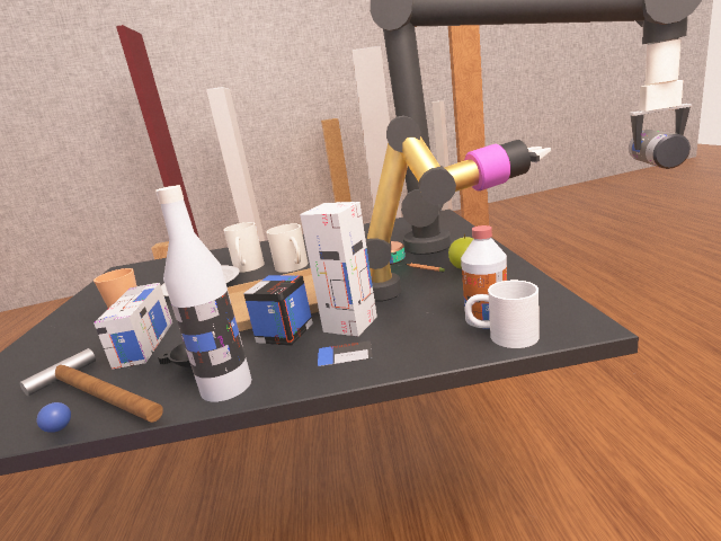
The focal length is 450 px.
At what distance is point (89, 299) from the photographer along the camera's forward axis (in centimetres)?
116.1

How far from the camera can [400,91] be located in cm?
99.9

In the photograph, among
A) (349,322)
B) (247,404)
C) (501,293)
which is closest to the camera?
(247,404)

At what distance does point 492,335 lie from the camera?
2.222 ft

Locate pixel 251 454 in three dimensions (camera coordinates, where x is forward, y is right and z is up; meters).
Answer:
(1.426, -0.347, -0.588)

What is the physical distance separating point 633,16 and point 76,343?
1258 millimetres

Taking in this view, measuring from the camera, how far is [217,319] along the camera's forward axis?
1.991 ft

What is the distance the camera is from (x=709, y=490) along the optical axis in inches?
42.33

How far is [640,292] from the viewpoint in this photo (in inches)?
80.74

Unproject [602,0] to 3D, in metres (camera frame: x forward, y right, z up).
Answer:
(0.831, 0.449, 0.502)

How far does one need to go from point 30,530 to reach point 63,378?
893mm

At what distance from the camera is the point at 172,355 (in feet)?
2.47

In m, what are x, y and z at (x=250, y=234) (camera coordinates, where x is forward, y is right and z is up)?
(1.163, -0.286, 0.092)

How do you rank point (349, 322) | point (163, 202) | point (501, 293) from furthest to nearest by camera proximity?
point (349, 322), point (501, 293), point (163, 202)

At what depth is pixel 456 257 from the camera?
94.0 cm

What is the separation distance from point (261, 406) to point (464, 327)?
1.123 ft

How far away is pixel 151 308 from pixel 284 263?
14.08 inches

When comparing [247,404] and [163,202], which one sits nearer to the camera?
[163,202]

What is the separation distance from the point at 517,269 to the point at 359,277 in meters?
0.37

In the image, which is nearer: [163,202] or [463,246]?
[163,202]

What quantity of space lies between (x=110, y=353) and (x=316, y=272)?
0.38m

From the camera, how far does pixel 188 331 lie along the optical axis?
603mm

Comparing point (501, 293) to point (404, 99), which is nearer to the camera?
point (501, 293)
